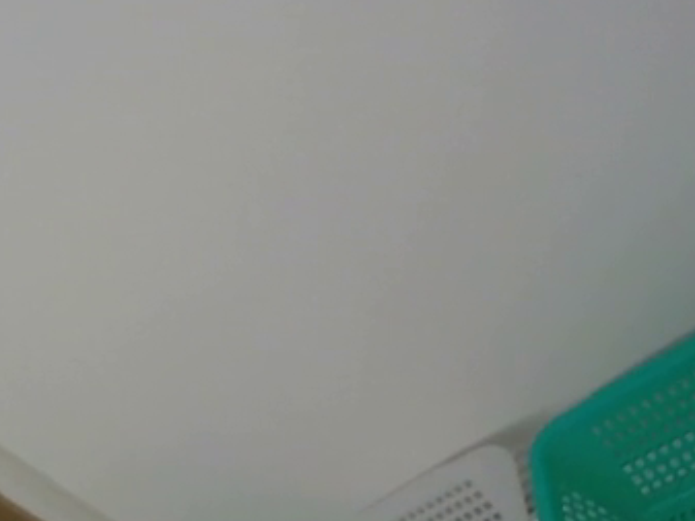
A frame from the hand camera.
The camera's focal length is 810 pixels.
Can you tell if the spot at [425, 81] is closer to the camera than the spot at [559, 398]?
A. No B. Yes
B
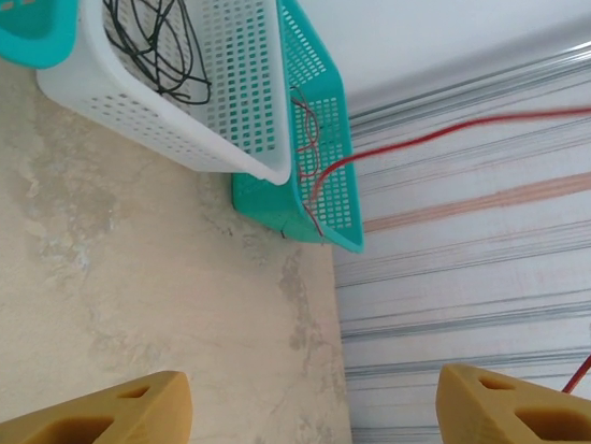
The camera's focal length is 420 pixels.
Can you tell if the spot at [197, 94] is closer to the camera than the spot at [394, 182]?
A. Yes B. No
A
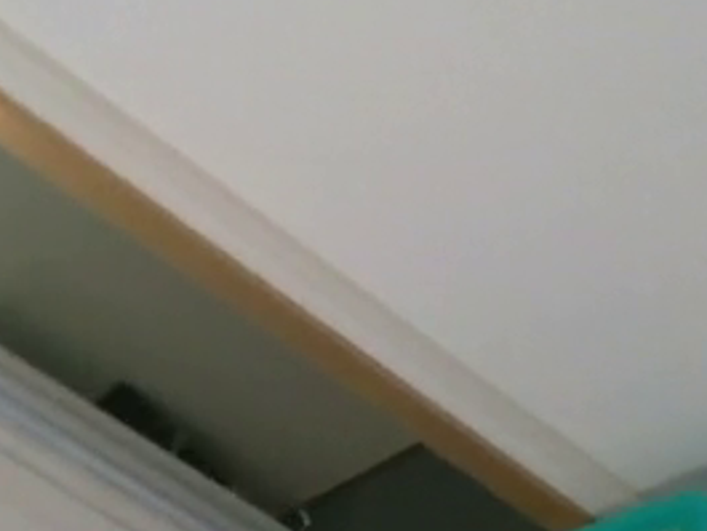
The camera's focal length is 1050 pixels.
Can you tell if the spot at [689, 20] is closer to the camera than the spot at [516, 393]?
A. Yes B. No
A
